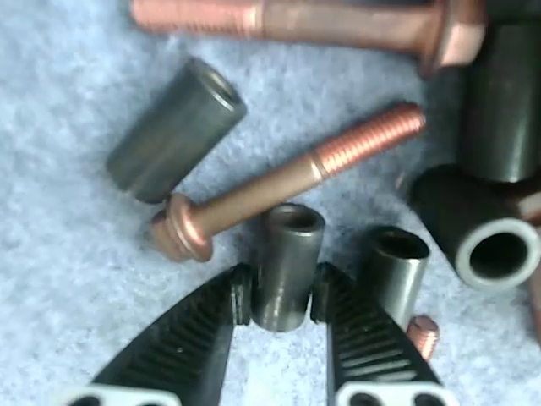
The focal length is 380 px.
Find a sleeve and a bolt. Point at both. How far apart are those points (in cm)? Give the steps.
Sleeve: at (289, 245), depth ≈ 9.6 cm
Bolt: at (279, 190), depth ≈ 9.7 cm
Gap in the image plane ≈ 1.4 cm
Depth gap = 9.7 - 9.6 = 0.1 cm
Total distance = √(gap in the image plane² + depth gap²) = √(1.4² + 0.1²) = 1.4 cm
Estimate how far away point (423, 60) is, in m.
0.083
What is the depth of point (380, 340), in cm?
9.0
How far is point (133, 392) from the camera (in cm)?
7.2
